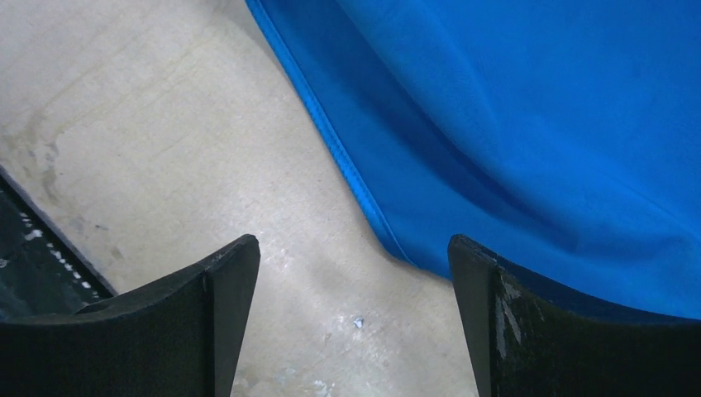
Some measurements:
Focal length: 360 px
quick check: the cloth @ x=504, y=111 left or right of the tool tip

right

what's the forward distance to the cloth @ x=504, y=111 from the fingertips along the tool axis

2.9 inches

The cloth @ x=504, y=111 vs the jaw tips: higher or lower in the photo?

higher

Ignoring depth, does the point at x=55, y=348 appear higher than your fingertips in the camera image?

no

